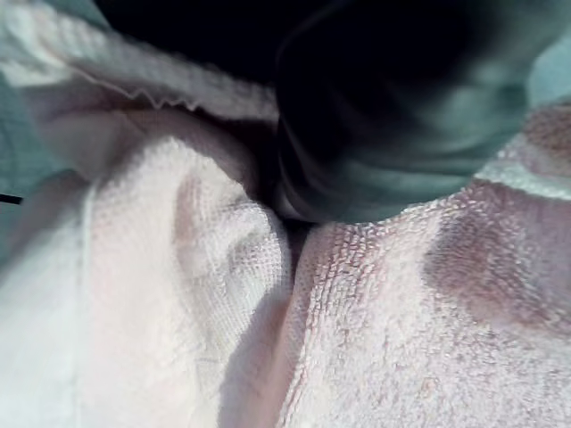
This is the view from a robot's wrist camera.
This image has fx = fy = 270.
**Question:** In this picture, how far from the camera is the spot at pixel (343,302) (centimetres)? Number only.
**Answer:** 8.2

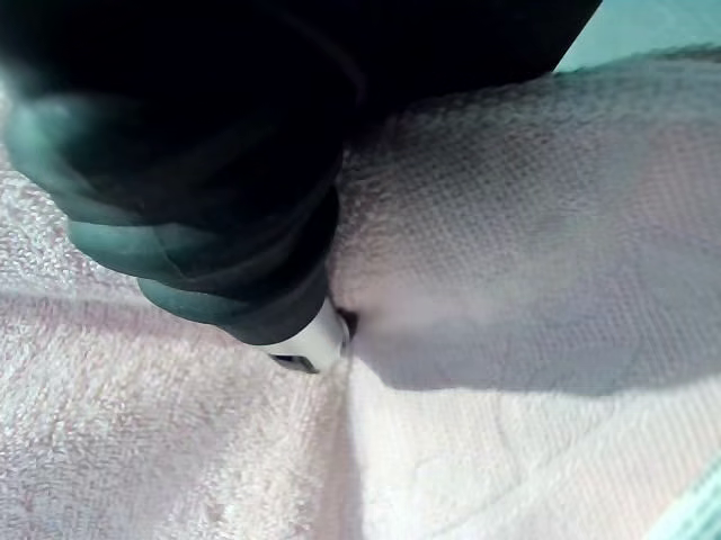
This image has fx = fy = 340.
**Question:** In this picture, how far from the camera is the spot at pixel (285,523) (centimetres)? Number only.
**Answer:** 10.8

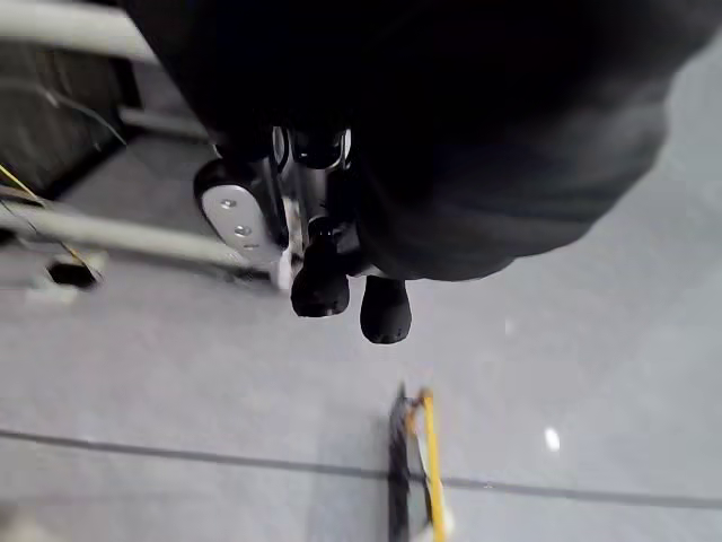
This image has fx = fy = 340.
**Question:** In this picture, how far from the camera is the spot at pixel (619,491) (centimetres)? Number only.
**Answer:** 59.9

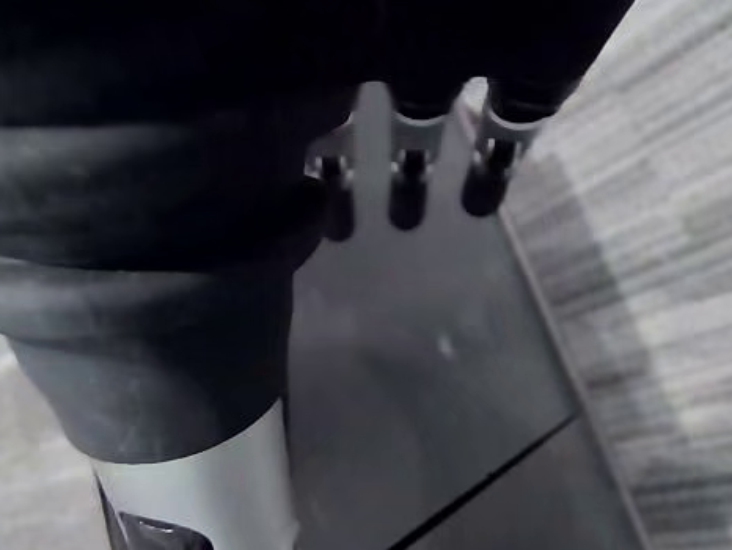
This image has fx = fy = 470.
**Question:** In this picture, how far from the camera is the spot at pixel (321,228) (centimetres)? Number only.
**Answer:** 7.2

